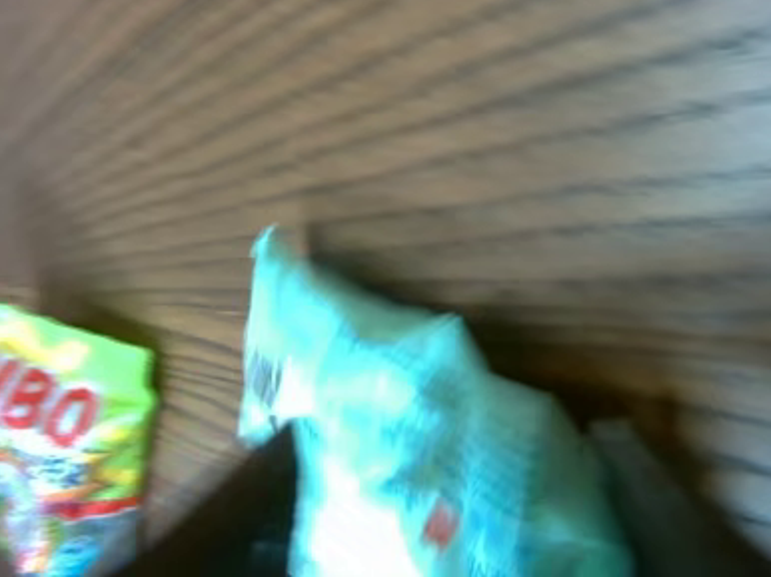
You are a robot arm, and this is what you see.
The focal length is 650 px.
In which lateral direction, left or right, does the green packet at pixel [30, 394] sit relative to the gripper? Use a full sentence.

In this image, the green packet at pixel [30, 394] sits on the gripper's left.

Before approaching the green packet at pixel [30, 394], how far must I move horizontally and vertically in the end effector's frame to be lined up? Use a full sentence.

The alignment correction needed for the green packet at pixel [30, 394] in the gripper's frame is 16.3cm left and 9.5cm down.

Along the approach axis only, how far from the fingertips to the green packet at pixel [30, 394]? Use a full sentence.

The forward distance from the fingertips along the tool axis to the green packet at pixel [30, 394] is 12.4cm.

